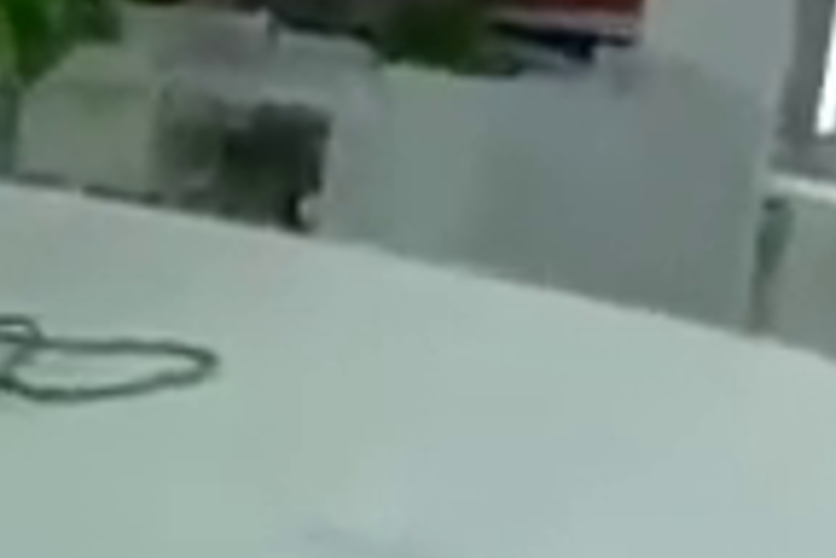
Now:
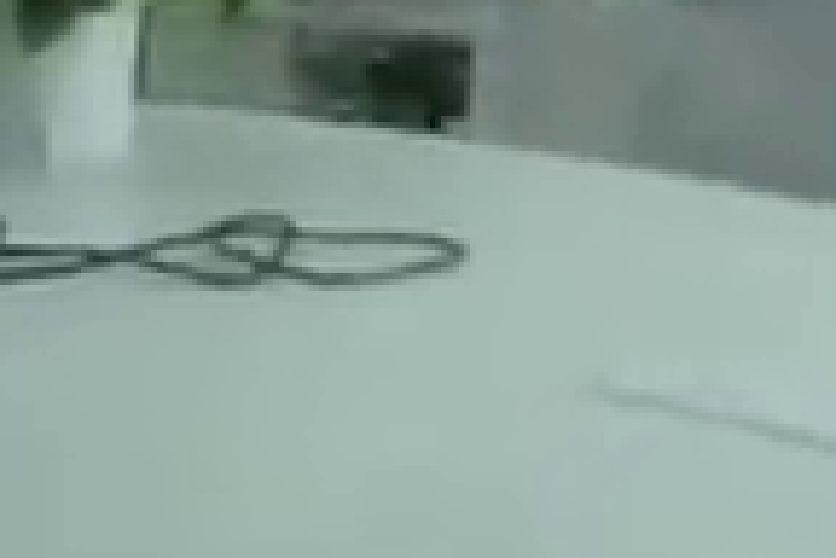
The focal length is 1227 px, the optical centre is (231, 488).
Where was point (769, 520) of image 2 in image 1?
out of view
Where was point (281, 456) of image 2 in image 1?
out of view
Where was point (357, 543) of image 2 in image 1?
out of view
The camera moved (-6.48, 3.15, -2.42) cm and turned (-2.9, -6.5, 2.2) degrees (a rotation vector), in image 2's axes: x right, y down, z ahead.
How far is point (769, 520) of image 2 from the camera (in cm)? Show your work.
In image 1: out of view, so can't triangulate
Estimated depth: about 37.3 cm
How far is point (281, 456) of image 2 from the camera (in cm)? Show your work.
In image 1: out of view, so can't triangulate
Estimated depth: about 40.7 cm
